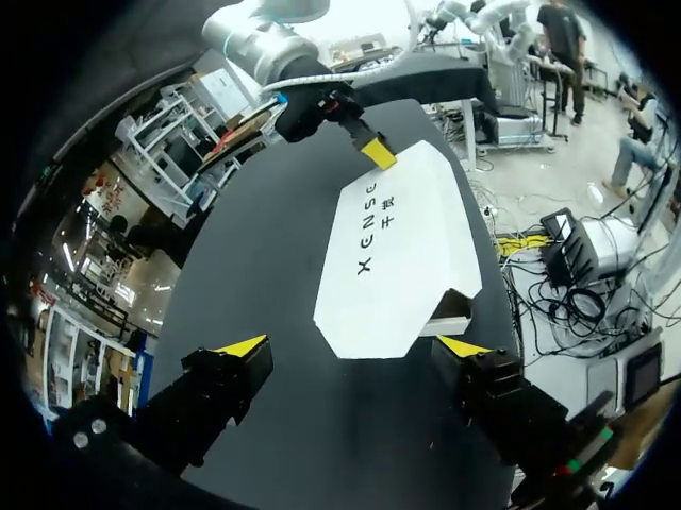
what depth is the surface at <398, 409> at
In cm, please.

approximately 17.9 cm

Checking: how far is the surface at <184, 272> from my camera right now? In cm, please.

approximately 49.8 cm

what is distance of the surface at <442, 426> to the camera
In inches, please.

approximately 6.0 in

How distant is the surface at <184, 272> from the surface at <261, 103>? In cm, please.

approximately 416.3 cm

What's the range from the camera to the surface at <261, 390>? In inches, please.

approximately 9.4 in

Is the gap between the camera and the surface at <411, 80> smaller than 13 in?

nope

